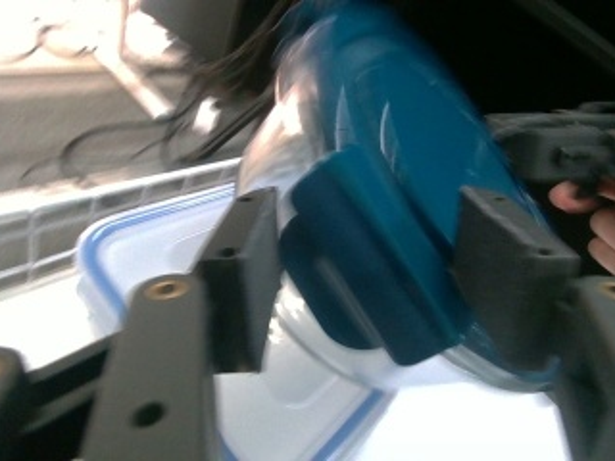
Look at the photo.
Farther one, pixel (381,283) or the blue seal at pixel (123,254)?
blue seal at pixel (123,254)
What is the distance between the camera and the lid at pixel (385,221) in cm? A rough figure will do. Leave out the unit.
11
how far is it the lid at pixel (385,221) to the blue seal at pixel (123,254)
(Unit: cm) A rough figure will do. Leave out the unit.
11
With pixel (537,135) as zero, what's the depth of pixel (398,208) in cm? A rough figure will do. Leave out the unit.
-6
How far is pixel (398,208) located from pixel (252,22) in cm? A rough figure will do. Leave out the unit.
171
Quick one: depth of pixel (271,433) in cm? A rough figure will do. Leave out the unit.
14
